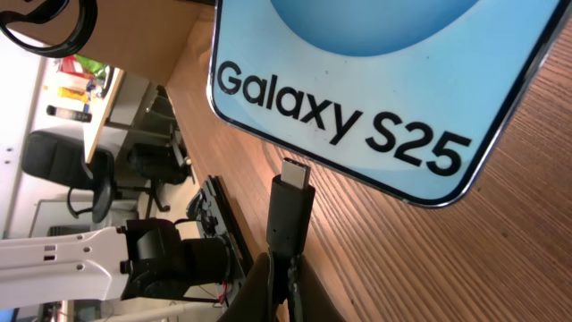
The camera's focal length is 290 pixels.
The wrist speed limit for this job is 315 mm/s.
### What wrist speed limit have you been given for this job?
My wrist speed limit for this job is 315 mm/s.

### Which is nearer to us in this shot, the connector at (291, 210) or the point at (125, 247)?
the connector at (291, 210)

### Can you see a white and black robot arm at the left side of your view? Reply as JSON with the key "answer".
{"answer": "yes"}

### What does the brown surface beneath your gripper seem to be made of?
Wood or wood-look laminate

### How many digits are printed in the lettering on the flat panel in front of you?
There are two digits printed on the panel.

### Need to know the nearer one: the spot at (375, 72) or the point at (145, 172).
the spot at (375, 72)

